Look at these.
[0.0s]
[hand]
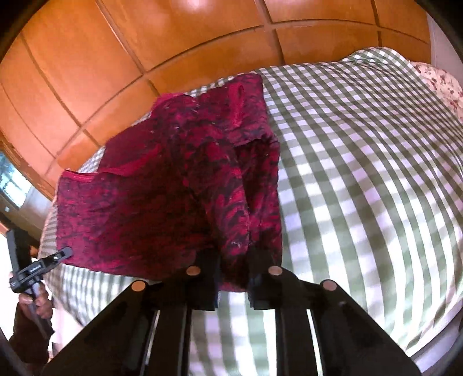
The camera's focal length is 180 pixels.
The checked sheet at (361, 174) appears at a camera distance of 14.9 cm.
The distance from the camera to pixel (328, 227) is 13.9 cm.
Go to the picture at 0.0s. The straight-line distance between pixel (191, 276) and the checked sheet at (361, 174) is 17.8 cm.
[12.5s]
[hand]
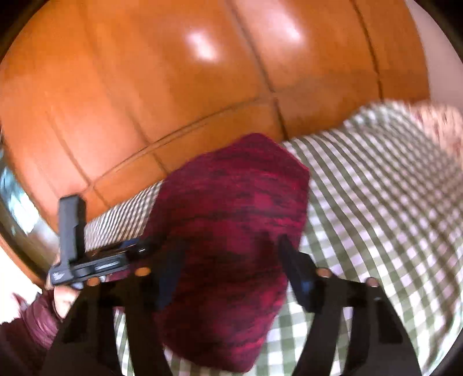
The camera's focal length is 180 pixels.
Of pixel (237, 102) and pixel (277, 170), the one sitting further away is pixel (237, 102).
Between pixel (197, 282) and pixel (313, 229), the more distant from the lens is pixel (313, 229).
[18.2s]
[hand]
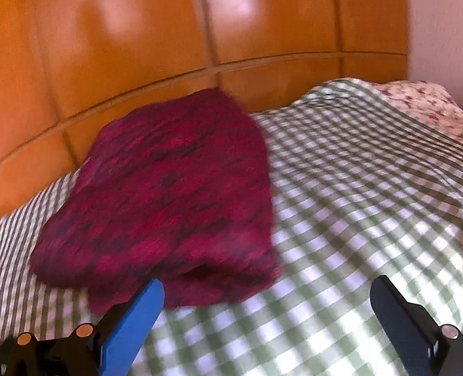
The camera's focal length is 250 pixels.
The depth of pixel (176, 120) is 26.6 cm.
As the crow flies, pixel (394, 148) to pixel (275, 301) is 34.3 cm.
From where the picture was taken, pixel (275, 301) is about 19.7 cm away.
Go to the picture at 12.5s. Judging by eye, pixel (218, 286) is 12.1 cm from the camera.
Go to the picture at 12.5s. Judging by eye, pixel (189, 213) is 16.2 cm from the camera.
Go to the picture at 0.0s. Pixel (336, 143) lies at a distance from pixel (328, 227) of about 10.8 cm.
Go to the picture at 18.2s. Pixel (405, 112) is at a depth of 49.4 cm.
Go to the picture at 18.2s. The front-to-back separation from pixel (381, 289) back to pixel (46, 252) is 7.3 cm.
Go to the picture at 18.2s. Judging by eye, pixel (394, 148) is 37.3 cm from the camera.
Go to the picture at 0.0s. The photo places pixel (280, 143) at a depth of 21.4 cm.
